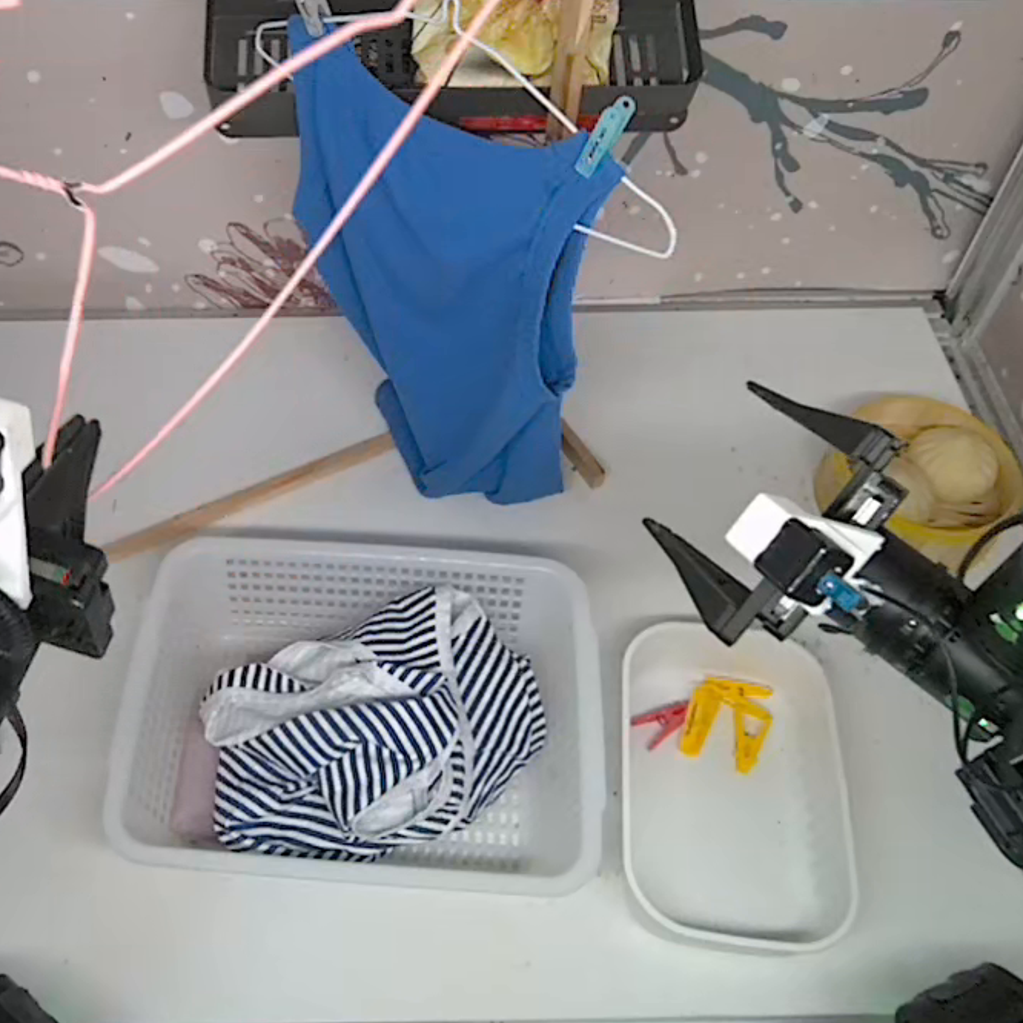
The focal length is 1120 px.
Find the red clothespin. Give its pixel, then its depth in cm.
(665, 721), 92.2 cm
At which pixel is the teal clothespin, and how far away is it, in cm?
(605, 131), 70.9 cm
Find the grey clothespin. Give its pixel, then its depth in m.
(315, 9), 0.817 m
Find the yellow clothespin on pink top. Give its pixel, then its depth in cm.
(751, 719), 93.4 cm
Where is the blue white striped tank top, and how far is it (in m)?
(397, 734), 0.777 m
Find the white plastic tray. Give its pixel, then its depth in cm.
(764, 856), 86.4 cm
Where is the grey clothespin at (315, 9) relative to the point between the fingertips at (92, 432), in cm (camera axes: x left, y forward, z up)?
-9.7, 25.9, 30.3
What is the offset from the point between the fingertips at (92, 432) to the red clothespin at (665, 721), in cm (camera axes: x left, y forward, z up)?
-38.1, 36.5, -24.7
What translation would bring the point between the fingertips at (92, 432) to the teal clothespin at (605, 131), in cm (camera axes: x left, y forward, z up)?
-28.7, 15.1, 18.8
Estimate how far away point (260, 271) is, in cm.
124.8
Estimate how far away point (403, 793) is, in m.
0.780
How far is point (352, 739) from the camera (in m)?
0.774
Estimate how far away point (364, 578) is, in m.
0.932
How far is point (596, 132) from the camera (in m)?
0.715
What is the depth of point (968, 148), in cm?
116.1
